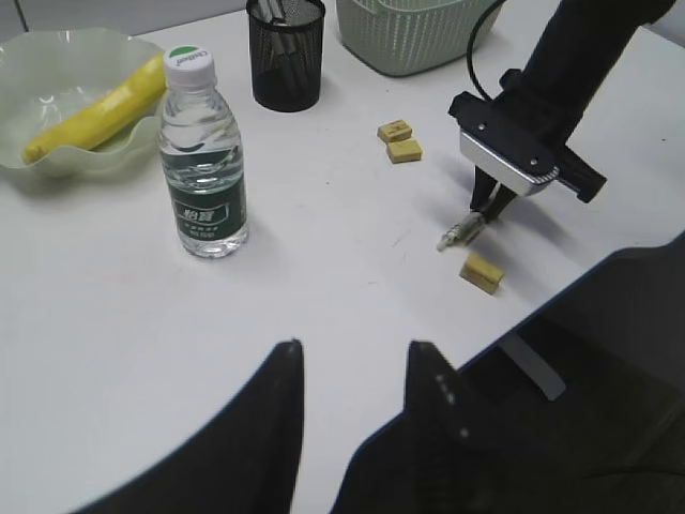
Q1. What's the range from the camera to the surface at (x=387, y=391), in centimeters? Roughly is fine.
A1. That's 38 cm.

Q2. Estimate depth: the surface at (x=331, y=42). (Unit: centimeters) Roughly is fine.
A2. Looks like 69 cm.

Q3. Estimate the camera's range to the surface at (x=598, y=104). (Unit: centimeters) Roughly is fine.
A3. 64 cm, roughly.

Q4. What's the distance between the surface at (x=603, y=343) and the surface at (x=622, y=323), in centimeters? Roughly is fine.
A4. Somewhere around 9 cm.

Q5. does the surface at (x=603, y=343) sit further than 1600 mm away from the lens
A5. No.

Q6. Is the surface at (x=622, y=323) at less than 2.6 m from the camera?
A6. Yes.

